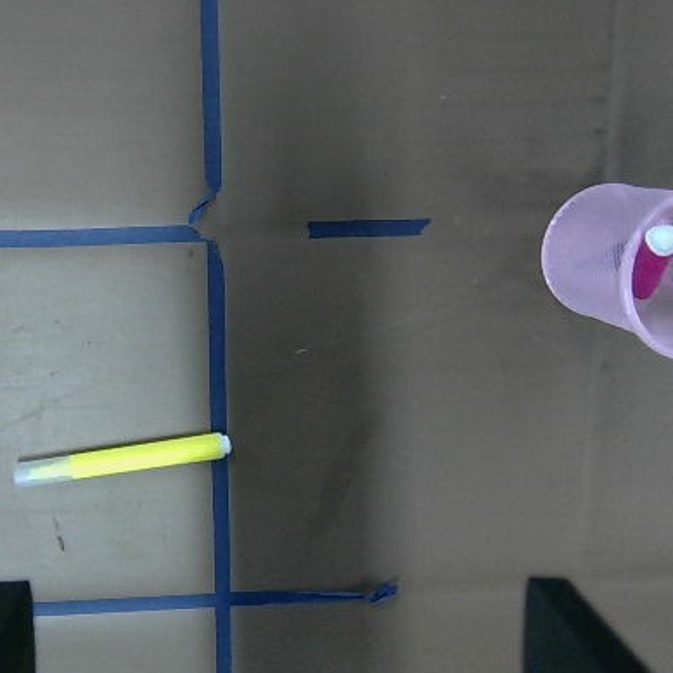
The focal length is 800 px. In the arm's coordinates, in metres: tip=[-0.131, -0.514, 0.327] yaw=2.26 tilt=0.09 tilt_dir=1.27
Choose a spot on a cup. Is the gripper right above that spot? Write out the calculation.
Cup: pixel (589, 288)
Going straight down, the gripper lands at: (215, 298)
Error right in the picture ≈ 0.202 m
Error up in the picture ≈ 0.012 m
Picture right, in the arm's axes = (cos(yaw), sin(yaw)) = (cos(2.26), sin(2.26)) = (-0.636, 0.772)
Picture up, in the arm's axes = (-sin(yaw), cos(yaw)) = (-0.772, -0.636)
Move = error right * picture right + error up * picture up = 0.202 * (-0.636, 0.772) + 0.012 * (-0.772, -0.636) = (-0.138, 0.148) m
Goal = tip + move = (-0.131, -0.514) + (-0.138, 0.148) = (-0.269, -0.366) m
Distance to move = sqrt((-0.138)^2 + 0.148^2) = 0.202 m
Lined up (within 0.02 m)? 0.202 >= 0.02, so no
